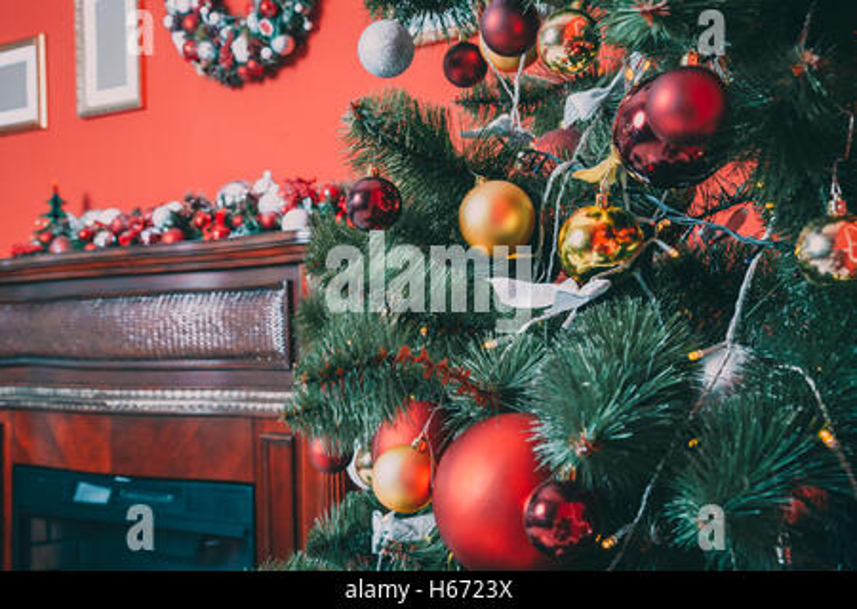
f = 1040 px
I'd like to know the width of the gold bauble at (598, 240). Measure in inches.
Looks like 3.2 inches.
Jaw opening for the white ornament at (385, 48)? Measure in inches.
roughly 2.4 inches
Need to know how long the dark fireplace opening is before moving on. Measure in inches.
Around 21.1 inches long.
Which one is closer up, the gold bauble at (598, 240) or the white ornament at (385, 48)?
the gold bauble
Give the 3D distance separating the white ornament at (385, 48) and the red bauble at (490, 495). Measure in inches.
My estimate is 21.6 inches.
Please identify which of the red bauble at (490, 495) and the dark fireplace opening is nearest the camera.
That would be the red bauble.
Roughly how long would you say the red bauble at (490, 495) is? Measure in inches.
Approximately 5.4 inches.
